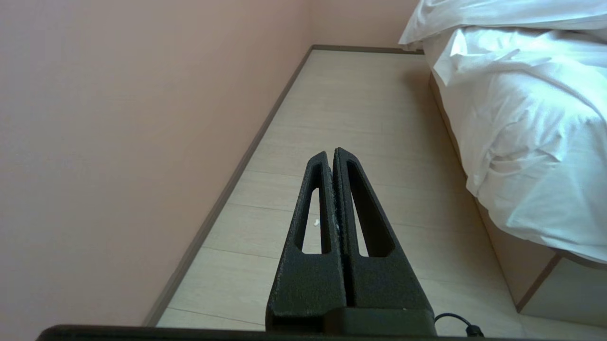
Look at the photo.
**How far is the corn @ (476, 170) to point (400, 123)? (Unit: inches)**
I don't see any corn in this image.

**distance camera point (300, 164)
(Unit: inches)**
48.4 in, roughly.

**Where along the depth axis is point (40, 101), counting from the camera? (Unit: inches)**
16.4 in, roughly.

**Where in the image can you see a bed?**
(536, 279)

